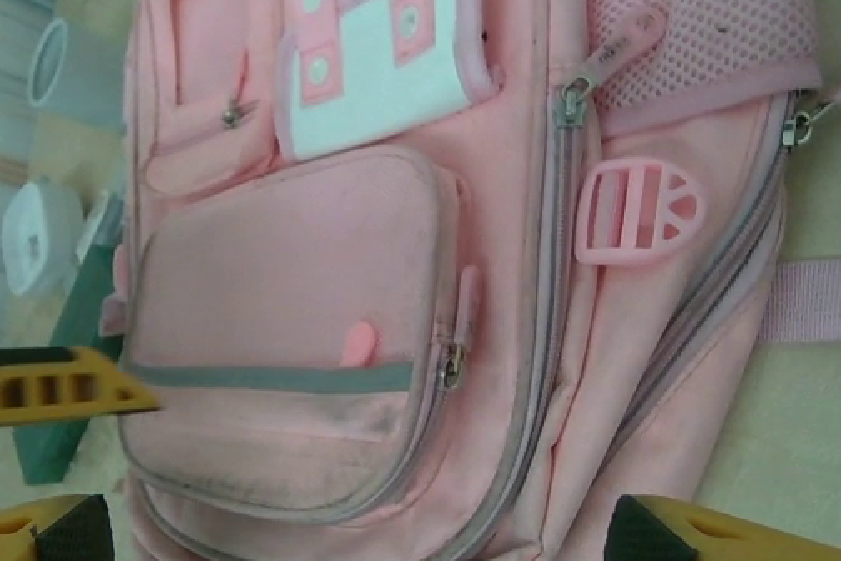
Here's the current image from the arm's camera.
- If this image were mirrored top-to-bottom, would the pink strap near (826,299) then be to the right or left of the grey reflective strip near (392,376)?
[a] right
[b] left
- a
- Does moving the grey reflective strip near (392,376) a short way to the left in the image take it farther from the pink strap near (826,299)?
[a] yes
[b] no
- a
